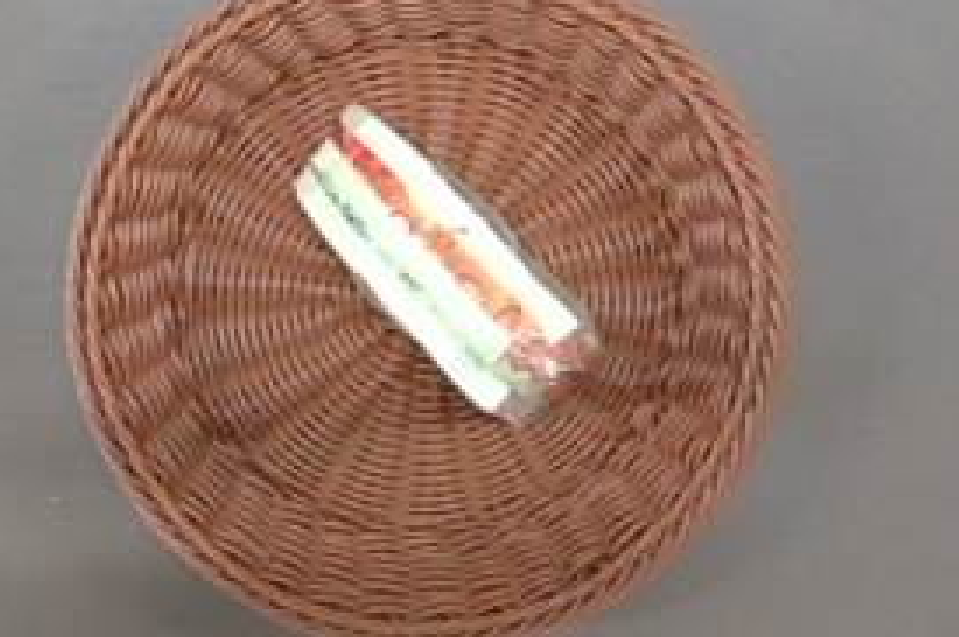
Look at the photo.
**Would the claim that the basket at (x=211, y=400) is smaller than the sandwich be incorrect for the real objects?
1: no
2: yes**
2

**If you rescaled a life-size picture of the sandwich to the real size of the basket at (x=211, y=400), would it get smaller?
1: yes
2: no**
2

